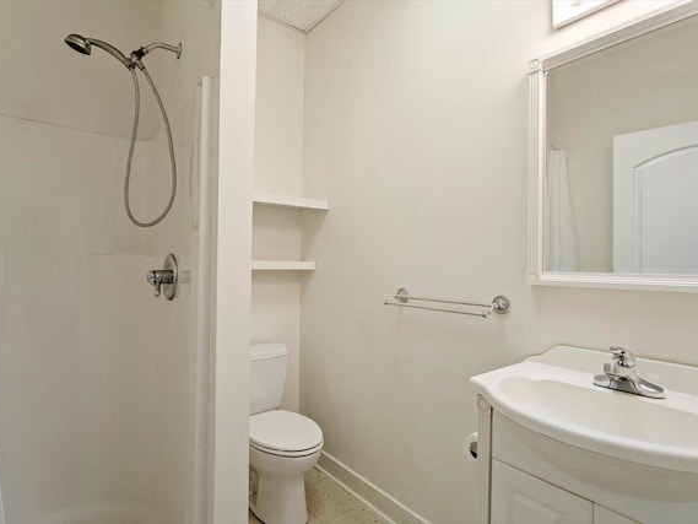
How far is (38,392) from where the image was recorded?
1618 millimetres

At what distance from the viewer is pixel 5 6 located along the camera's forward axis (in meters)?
1.57

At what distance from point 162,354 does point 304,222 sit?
114 cm

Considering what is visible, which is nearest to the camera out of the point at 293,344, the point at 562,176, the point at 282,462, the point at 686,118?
the point at 686,118

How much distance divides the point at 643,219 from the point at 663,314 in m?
0.27

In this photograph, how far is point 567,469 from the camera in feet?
2.67

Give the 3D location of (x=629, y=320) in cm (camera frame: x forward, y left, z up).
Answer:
(111, -81, -17)

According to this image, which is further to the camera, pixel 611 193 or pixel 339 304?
pixel 339 304

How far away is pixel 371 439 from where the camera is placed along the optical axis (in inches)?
74.3

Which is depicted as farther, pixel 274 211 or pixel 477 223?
pixel 274 211

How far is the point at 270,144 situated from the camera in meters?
2.26

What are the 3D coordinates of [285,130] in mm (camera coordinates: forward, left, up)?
(2323, 405, 827)

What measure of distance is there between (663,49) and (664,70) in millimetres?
57

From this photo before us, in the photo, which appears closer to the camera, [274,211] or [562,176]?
[562,176]

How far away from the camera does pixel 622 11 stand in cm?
114

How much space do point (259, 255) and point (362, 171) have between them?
80cm

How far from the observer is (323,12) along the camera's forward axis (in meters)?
2.20

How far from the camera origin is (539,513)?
87cm

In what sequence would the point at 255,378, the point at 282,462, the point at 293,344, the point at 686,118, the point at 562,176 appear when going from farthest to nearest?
the point at 293,344, the point at 255,378, the point at 282,462, the point at 562,176, the point at 686,118

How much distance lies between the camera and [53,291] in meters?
1.66

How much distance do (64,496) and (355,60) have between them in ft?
8.46

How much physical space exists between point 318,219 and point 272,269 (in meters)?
0.42

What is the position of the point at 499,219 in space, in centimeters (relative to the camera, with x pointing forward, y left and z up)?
(140, -56, 16)
